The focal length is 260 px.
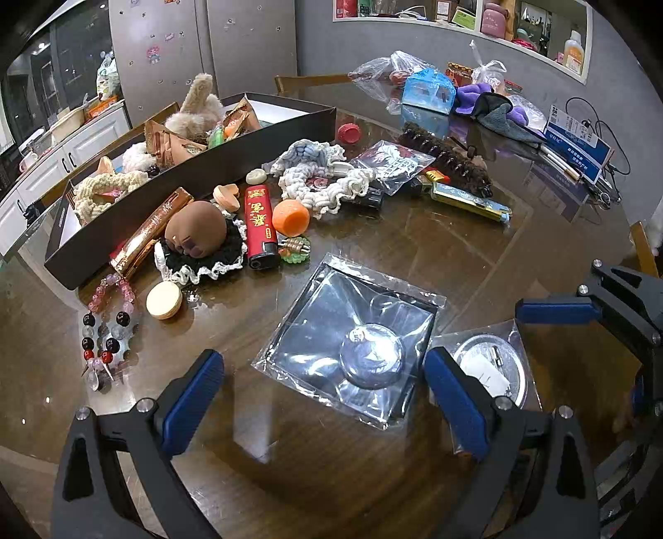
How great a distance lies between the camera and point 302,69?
3.547 feet

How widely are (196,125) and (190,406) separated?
305 mm

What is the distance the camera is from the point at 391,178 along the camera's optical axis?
0.193 m

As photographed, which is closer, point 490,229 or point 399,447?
point 399,447

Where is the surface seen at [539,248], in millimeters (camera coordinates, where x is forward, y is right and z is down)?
(169, 193, -27)

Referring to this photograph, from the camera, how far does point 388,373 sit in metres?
0.111

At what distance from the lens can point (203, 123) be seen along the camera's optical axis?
24.7cm

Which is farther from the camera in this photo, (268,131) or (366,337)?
(268,131)

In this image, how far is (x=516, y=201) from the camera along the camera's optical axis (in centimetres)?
21.1

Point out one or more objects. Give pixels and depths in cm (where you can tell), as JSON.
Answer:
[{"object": "bead bracelet", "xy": [107, 327]}, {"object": "long black tray", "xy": [265, 137], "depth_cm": 20.0}, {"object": "square clear bag", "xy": [352, 340]}, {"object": "badge", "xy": [489, 368], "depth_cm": 10.6}, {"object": "orange ball", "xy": [290, 217], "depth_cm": 15.2}, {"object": "red lighter", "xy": [258, 224], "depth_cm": 16.0}]

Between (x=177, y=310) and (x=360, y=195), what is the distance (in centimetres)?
14.1

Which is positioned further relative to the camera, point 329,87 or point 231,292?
point 329,87

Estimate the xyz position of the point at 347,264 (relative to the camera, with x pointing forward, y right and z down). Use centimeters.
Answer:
(15.1, 1.4, -0.8)

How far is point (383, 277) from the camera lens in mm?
143

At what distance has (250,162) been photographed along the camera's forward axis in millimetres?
206

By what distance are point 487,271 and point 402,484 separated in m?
0.144

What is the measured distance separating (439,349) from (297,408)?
70mm

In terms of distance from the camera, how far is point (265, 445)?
0.312 feet
